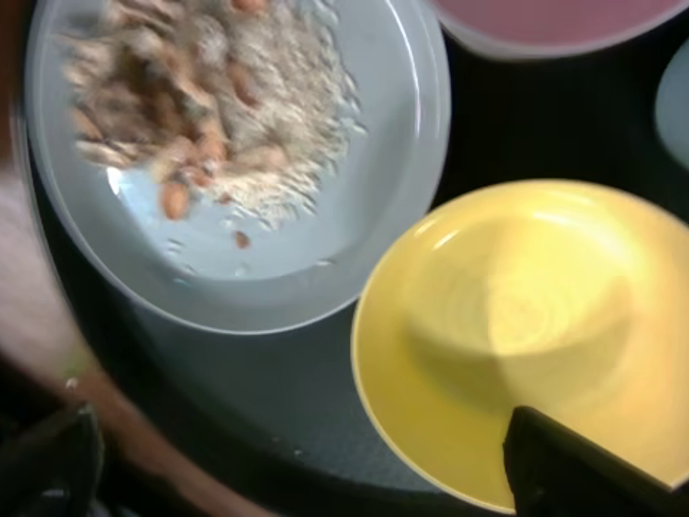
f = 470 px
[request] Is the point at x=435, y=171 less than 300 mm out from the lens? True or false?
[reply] True.
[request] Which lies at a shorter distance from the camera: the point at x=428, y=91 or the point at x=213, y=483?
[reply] point at x=428, y=91
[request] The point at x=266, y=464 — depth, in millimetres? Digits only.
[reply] 253
